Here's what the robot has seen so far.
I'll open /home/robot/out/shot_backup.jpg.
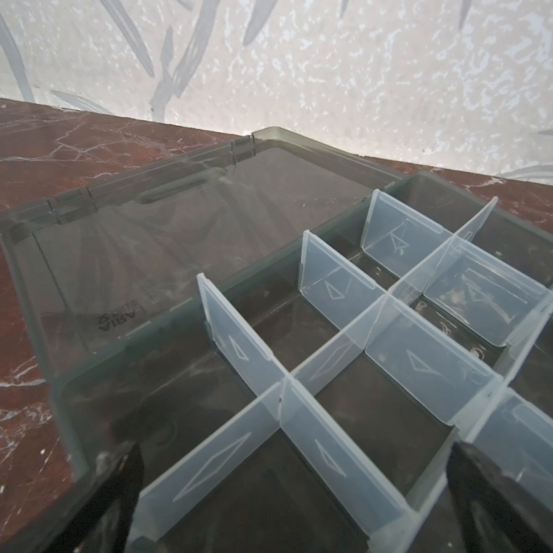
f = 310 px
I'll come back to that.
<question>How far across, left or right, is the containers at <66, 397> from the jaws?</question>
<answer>Left 9 cm</answer>
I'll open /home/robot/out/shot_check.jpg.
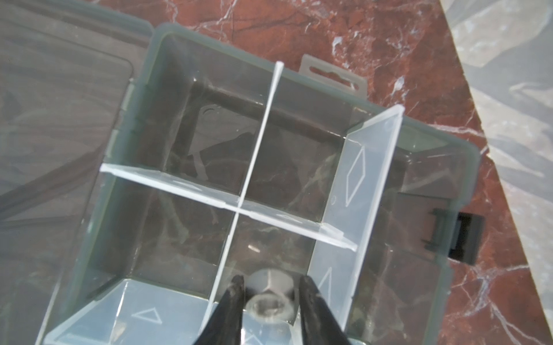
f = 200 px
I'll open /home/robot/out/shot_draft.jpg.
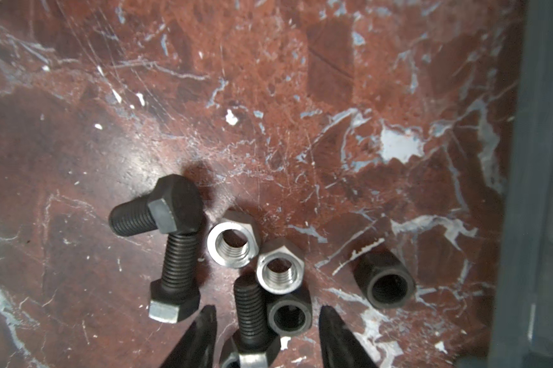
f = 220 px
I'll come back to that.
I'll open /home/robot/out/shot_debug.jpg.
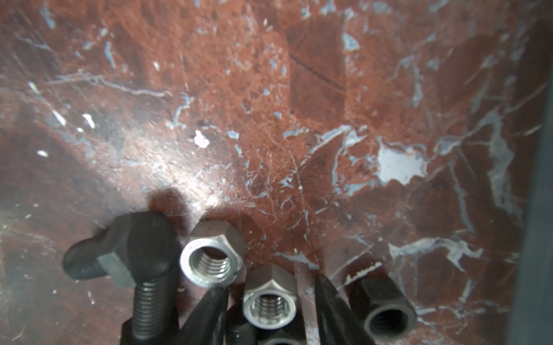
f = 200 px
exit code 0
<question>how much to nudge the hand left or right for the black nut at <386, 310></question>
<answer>Right 5 cm</answer>
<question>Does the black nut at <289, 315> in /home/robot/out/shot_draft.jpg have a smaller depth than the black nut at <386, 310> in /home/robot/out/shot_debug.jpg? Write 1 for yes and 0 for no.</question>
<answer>0</answer>
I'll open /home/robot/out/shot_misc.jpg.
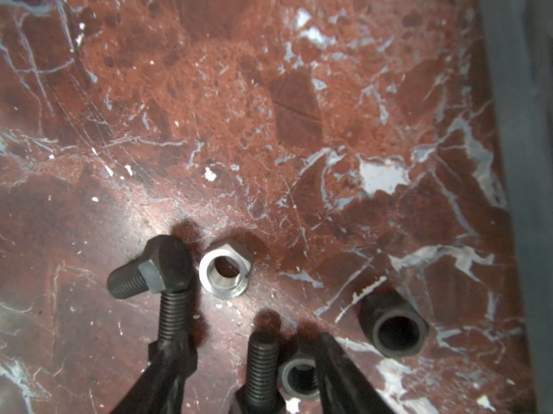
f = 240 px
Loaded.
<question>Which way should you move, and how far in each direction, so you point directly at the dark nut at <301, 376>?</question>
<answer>Right 3 cm, down 3 cm</answer>
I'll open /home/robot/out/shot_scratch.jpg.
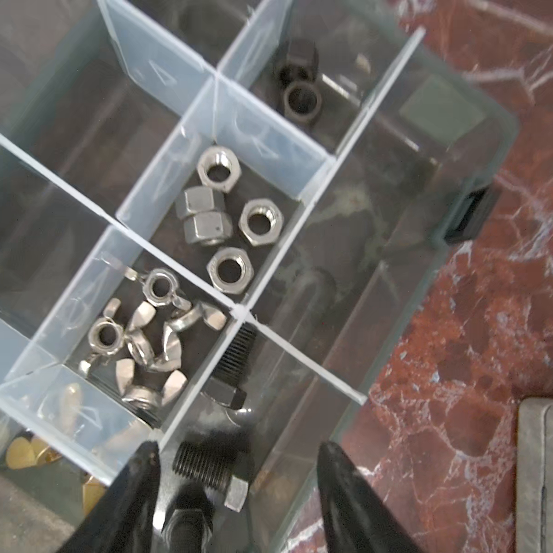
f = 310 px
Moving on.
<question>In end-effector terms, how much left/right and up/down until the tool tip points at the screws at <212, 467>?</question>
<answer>Left 1 cm, down 7 cm</answer>
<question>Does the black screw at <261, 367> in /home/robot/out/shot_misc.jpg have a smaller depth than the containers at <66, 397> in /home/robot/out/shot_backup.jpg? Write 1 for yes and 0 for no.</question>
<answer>1</answer>
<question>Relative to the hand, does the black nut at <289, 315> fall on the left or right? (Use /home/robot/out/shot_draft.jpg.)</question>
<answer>Right</answer>
